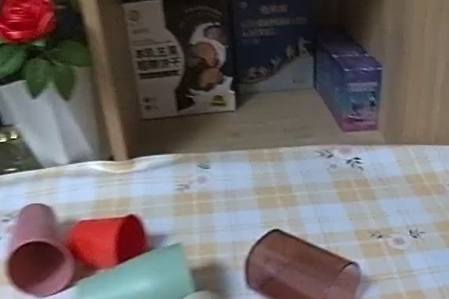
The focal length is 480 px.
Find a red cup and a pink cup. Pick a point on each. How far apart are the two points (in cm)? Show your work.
Red cup: at (99, 243), depth ≈ 49.4 cm
Pink cup: at (39, 261), depth ≈ 53.1 cm
Gap across the image ≈ 7.8 cm
Depth gap = 53.1 − 49.4 = 3.7 cm
Distance = √(gap across the image² + depth gap²) = √(7.8² + 3.7²) = 8.6 cm
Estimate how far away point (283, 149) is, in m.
0.69
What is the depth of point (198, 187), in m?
0.63
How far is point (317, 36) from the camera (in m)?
0.83
